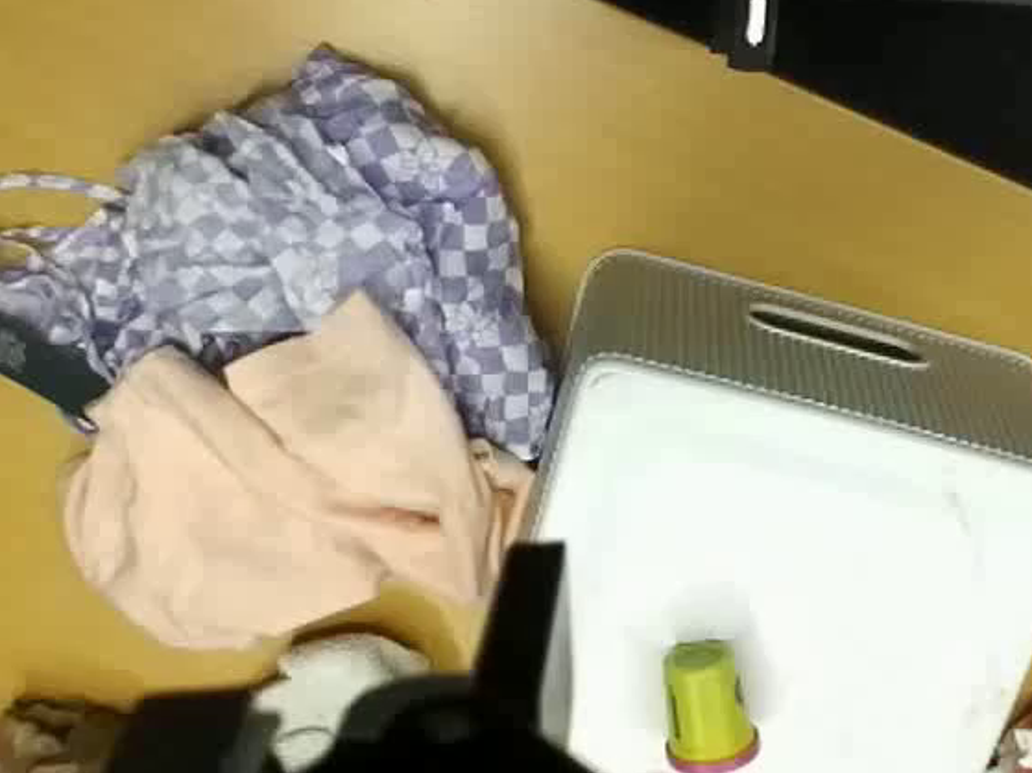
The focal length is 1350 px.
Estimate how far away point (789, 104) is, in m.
0.753
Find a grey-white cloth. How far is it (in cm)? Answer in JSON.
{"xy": [314, 202], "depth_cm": 71.1}
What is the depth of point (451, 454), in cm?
74.2
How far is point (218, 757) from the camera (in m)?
0.107
